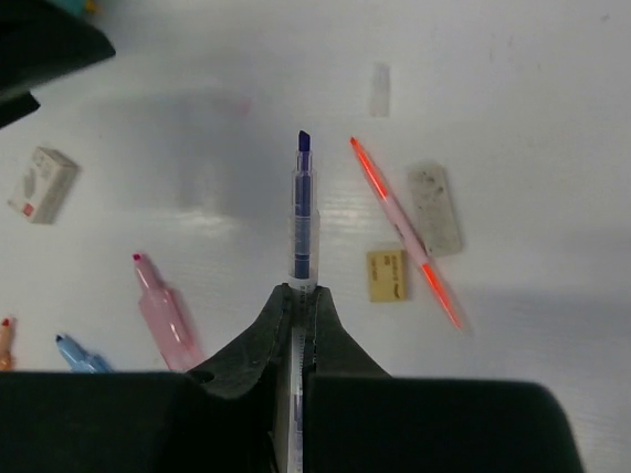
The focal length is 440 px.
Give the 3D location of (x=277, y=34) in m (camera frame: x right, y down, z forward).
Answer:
(-0.026, -0.139, 0.300)

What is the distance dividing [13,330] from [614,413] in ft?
1.462

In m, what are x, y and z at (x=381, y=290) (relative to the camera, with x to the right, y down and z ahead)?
(0.042, 0.034, 0.271)

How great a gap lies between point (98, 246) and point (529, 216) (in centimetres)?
31.0

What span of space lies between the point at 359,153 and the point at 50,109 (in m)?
0.258

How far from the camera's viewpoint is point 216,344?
31.4 cm

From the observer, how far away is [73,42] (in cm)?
18.8

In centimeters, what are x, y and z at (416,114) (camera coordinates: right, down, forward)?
(6.4, -7.7, 27.5)

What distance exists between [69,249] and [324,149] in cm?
22.3

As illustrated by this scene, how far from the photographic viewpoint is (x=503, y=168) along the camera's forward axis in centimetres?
26.1

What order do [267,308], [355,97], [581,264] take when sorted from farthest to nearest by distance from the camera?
[355,97], [581,264], [267,308]

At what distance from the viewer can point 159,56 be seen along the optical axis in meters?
0.325

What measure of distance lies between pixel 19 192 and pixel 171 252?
136 millimetres

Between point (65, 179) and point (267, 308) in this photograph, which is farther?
point (65, 179)

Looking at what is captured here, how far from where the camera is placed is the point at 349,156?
28.7 centimetres

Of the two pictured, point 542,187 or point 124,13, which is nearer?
point 542,187

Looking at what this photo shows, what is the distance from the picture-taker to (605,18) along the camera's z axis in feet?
0.808

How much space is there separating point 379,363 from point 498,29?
0.221 metres

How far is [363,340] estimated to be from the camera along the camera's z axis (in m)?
0.285

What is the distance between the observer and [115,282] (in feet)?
1.104

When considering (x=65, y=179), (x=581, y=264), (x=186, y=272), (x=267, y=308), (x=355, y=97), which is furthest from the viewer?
(x=65, y=179)

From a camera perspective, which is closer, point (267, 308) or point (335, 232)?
point (267, 308)

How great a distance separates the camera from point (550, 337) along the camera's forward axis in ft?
0.836
